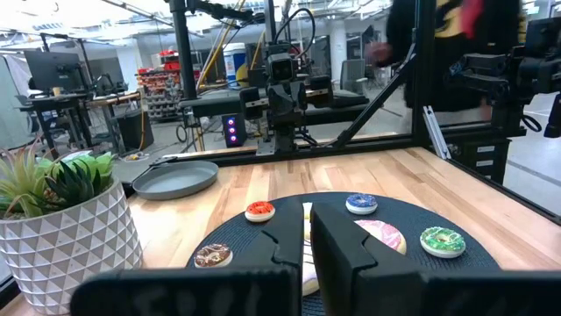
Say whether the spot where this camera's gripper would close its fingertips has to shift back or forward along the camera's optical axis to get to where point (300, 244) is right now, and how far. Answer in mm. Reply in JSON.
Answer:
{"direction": "back", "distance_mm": 40}

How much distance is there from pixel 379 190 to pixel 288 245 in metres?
0.527

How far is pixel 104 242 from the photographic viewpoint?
0.337 metres

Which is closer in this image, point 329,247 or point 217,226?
point 329,247

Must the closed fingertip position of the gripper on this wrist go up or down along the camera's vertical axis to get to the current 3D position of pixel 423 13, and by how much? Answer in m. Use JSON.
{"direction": "up", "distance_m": 0.362}

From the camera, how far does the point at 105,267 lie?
34.2 centimetres

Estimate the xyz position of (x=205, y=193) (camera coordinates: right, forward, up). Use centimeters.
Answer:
(-16.9, 62.2, -7.2)

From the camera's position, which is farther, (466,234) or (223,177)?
(223,177)

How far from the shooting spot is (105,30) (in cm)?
412.8

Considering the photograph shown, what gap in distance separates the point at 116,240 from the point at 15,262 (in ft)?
0.320

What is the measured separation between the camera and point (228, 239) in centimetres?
44.5

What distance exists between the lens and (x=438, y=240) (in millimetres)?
359

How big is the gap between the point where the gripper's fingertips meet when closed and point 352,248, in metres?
0.042

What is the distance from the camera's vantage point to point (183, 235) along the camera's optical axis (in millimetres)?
478

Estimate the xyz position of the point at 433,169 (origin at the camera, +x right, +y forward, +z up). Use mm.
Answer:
(329, 617, -20)

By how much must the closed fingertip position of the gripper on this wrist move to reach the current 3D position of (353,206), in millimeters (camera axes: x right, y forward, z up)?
(111, 375, -60)

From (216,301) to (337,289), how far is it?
0.147ft

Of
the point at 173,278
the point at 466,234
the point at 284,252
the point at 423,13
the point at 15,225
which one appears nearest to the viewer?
the point at 173,278

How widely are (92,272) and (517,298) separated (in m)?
0.409

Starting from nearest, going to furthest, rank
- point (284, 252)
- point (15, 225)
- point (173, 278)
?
1. point (173, 278)
2. point (284, 252)
3. point (15, 225)

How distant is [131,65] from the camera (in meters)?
4.420

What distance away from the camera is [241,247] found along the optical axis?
0.428 m

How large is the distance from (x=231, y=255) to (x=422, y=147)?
0.605 m

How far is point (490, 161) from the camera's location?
31.61 inches

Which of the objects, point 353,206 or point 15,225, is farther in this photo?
point 353,206

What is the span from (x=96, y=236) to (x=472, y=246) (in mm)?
469

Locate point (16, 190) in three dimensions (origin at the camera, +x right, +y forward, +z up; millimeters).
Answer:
(-311, 327, -35)
